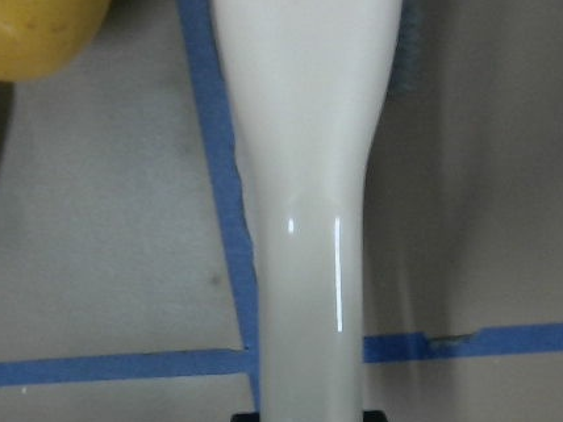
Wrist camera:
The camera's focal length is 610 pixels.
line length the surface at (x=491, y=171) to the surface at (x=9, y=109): 14.6 centimeters
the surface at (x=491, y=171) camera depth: 17.6 centimeters
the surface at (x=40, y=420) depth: 22.3 centimeters
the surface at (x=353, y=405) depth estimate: 13.6 centimeters
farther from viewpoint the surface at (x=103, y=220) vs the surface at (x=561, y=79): The surface at (x=103, y=220)
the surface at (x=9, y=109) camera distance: 18.8 centimeters
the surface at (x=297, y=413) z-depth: 13.4 centimeters
